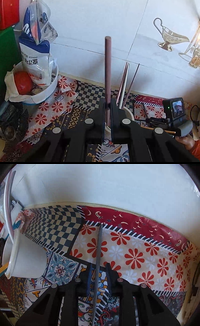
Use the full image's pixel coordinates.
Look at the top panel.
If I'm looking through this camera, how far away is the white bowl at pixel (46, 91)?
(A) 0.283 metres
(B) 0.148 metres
(A)
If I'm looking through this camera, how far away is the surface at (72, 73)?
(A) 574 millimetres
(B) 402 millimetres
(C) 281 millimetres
(B)
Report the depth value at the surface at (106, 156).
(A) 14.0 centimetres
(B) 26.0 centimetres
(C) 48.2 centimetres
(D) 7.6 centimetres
(B)
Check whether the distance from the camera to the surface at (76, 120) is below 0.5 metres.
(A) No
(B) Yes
(B)
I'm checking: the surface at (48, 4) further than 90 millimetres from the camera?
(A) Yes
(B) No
(A)
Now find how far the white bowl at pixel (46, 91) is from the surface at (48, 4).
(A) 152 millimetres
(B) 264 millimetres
(B)
